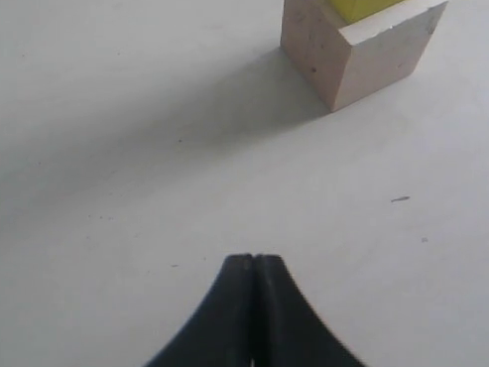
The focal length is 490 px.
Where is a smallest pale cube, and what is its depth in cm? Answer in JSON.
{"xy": [348, 61], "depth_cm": 32.4}
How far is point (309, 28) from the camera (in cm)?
34.7
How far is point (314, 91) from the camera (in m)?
0.39
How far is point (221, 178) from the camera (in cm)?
35.2
